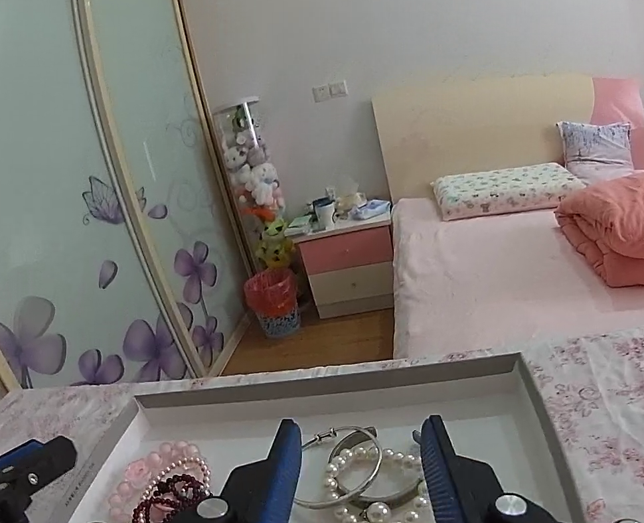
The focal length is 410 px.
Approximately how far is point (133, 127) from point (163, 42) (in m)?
0.624

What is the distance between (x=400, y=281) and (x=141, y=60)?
1519 millimetres

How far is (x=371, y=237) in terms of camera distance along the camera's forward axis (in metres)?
1.876

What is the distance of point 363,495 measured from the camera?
0.204m

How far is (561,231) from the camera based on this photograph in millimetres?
1283

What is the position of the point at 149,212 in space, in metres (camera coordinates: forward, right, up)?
(1.573, -0.704, 0.220)

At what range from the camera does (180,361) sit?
1615mm

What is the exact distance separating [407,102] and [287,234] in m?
0.891

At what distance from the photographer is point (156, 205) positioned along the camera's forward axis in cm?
162.7

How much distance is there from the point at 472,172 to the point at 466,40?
28.25 inches

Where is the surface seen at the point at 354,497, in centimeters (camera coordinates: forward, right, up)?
(20.2, 1.6, -13.2)

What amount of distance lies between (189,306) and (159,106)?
0.946 meters

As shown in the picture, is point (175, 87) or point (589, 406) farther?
point (175, 87)

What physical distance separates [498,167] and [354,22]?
1.054m

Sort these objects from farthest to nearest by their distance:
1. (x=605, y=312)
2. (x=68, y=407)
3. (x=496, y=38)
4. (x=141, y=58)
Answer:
(x=496, y=38) > (x=141, y=58) > (x=605, y=312) > (x=68, y=407)

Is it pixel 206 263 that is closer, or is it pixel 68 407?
pixel 68 407

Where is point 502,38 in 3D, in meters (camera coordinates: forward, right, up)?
(1.754, 0.880, 1.203)

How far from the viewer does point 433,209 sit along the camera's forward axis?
1.820m

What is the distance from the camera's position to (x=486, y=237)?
136.7 centimetres

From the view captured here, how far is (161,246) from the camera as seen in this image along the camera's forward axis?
162.2 cm

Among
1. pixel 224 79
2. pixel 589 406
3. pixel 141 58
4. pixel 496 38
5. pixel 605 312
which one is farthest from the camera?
pixel 224 79

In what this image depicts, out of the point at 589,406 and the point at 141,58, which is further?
the point at 141,58

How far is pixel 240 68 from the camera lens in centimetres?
205.1
